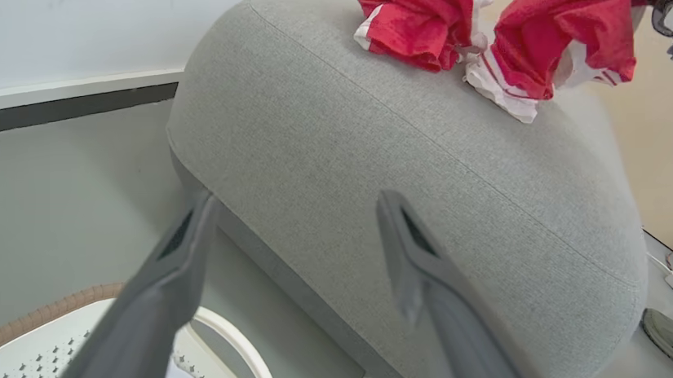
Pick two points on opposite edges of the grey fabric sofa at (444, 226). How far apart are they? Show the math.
True size ≈ 54.9 cm
Opposite edges: (171, 114), (643, 308)
Apparent size = √((643 - 171)² + (308 - 114)²) = 510 px
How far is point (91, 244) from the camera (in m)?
0.513
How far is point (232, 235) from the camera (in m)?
0.542
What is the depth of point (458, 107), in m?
0.409
